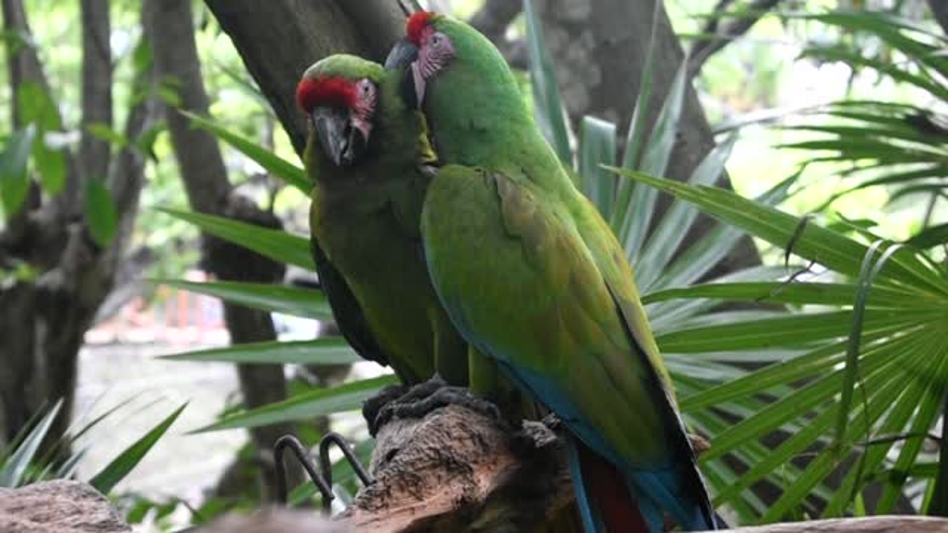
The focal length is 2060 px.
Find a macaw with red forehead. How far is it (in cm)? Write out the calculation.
Location: (374, 218)
Endpoints: (338, 55), (412, 384)
Size in the image = sqrt((412 - 338)^2 + (384 - 55)^2) = 337 px
True size: about 33.0 cm
Distance from the camera = focal length * true size / size in the image = 2060 * 33.0 / 337 = 201.7 cm
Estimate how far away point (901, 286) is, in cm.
197.2
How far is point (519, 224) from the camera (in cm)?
185.5
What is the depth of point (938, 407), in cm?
201.8
